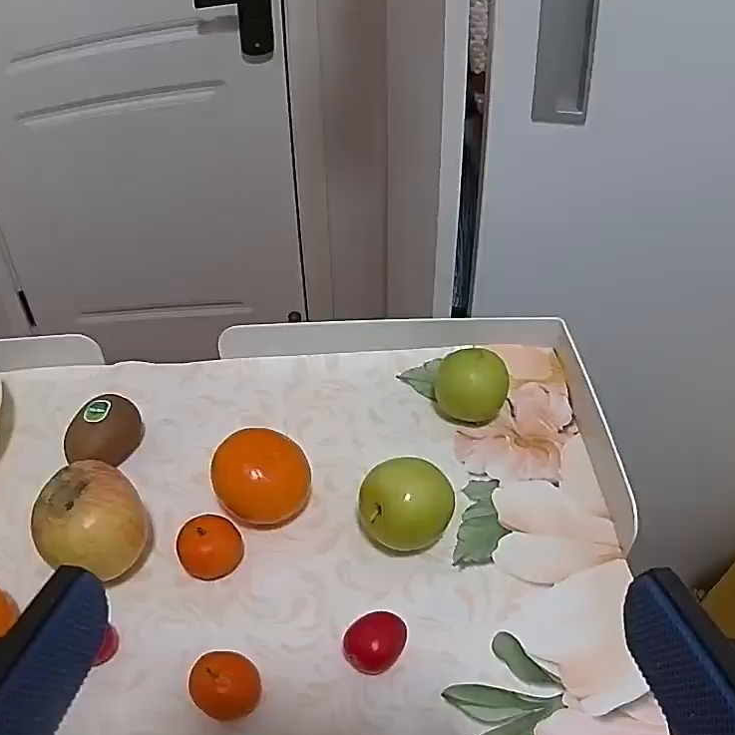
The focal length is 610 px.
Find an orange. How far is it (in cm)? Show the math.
Location: (258, 469)
Edge pixels: (211, 477), (310, 477)
Apparent size = 310 - 211 = 99 px
True size ~ 5.8 cm
Distance from the camera = focal length * true size / apparent size = 610 * 5.8 / 99 = 35.7 cm
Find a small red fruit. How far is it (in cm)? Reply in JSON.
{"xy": [374, 640], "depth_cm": 28.7}
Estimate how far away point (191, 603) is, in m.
0.327
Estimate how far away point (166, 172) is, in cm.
120.4
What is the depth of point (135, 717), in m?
0.274
